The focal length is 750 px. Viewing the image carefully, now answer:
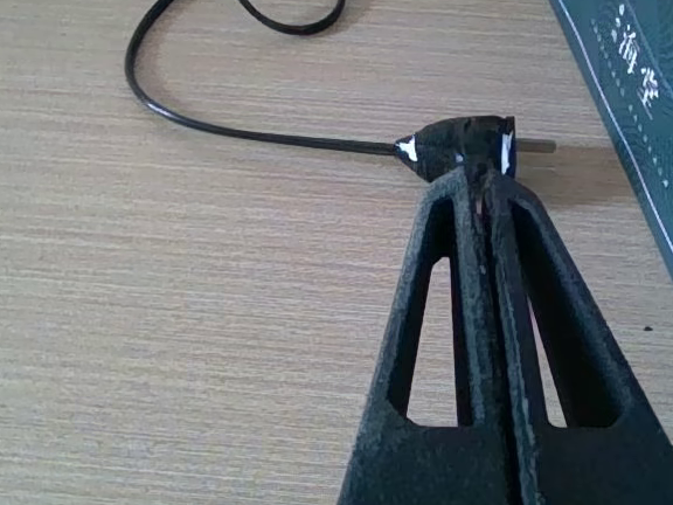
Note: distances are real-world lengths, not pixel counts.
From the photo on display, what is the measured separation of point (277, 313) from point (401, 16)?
0.157m

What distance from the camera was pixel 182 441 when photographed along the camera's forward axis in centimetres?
23.4

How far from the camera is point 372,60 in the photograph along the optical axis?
32.2 centimetres

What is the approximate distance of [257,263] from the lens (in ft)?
0.879

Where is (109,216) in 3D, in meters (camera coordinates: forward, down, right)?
(0.283, -0.013, -0.081)

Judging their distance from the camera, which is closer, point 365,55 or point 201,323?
point 201,323

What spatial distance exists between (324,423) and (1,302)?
0.386ft

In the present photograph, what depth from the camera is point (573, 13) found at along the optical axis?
0.303m

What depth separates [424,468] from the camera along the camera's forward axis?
2.95 inches

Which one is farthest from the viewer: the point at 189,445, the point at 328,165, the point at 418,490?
the point at 328,165

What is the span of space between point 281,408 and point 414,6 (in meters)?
0.197

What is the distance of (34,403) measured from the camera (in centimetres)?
24.5

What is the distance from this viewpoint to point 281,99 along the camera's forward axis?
312 mm

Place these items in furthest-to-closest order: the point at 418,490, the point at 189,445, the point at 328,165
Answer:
the point at 328,165 → the point at 189,445 → the point at 418,490

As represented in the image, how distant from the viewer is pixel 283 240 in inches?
10.71

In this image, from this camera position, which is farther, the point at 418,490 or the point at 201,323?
the point at 201,323

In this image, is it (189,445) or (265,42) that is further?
(265,42)

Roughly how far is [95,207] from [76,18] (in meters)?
0.111

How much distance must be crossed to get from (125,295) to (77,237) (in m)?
0.032

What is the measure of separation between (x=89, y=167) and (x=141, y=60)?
0.197 feet

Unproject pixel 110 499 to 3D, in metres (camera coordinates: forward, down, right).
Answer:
(0.227, 0.070, -0.064)

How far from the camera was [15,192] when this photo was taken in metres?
0.293

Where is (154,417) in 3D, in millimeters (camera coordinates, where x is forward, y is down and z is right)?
(239, 50, -54)
